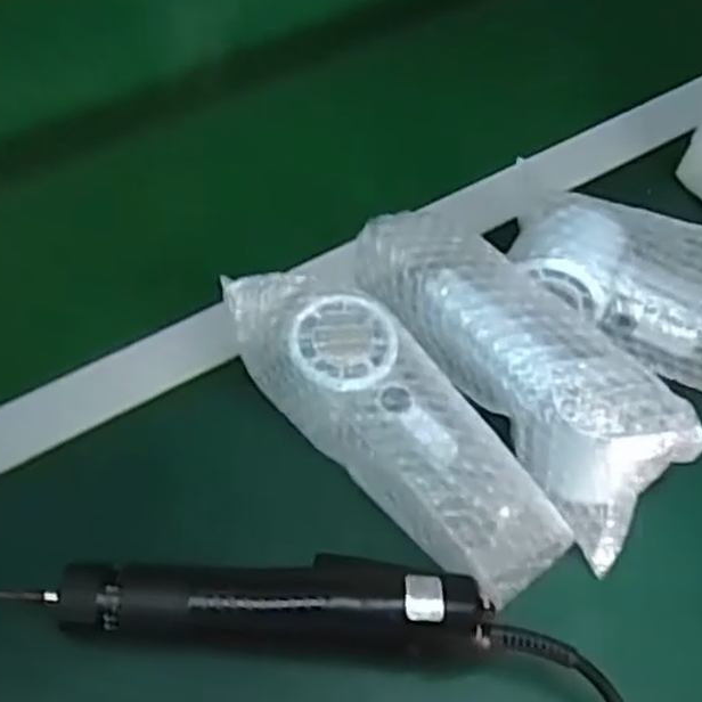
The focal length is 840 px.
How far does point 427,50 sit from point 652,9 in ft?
0.805

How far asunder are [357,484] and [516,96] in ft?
2.097

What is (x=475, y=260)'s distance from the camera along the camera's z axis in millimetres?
453

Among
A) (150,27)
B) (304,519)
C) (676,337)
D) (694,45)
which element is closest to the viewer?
(304,519)

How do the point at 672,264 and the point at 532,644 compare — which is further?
the point at 672,264

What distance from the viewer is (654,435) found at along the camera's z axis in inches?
16.15

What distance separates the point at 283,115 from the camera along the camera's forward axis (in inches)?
37.24

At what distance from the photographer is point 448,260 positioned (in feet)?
1.472

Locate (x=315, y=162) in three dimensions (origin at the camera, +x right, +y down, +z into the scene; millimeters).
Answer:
(-41, -213, 954)

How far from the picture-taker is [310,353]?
1.413ft

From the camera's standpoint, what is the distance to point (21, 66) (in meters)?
0.790

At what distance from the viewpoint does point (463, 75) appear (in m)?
0.939

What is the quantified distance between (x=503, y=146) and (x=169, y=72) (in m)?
0.374

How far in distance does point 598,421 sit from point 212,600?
202 millimetres

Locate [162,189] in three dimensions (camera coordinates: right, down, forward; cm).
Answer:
(-21.9, -18.7, 97.1)

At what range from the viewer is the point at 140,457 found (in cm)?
47.2

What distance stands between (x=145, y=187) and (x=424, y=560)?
67.6cm

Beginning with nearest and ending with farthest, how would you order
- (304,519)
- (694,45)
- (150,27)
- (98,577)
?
1. (98,577)
2. (304,519)
3. (150,27)
4. (694,45)

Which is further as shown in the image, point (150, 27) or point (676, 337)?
point (150, 27)

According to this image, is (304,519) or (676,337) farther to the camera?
(676,337)

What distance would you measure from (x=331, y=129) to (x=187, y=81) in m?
0.166

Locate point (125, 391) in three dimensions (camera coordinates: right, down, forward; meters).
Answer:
(-0.141, 0.025, 0.521)

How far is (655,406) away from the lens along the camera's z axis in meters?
0.416
